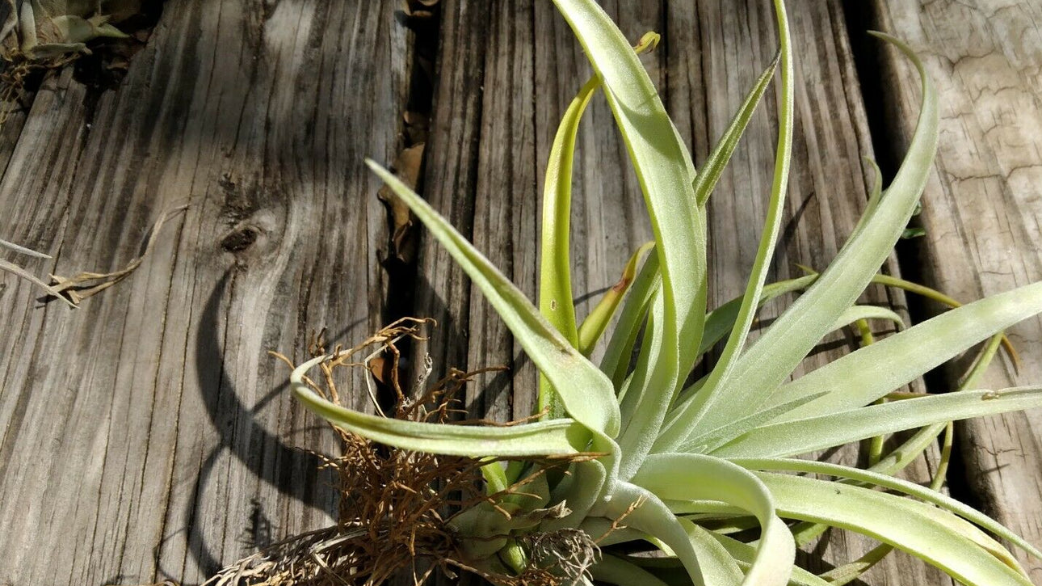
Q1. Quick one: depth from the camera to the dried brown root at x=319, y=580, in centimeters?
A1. 27.6

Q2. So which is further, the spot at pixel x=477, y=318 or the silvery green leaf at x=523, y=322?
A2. spot at pixel x=477, y=318

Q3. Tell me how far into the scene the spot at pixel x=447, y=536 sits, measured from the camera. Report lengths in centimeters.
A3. 28.1

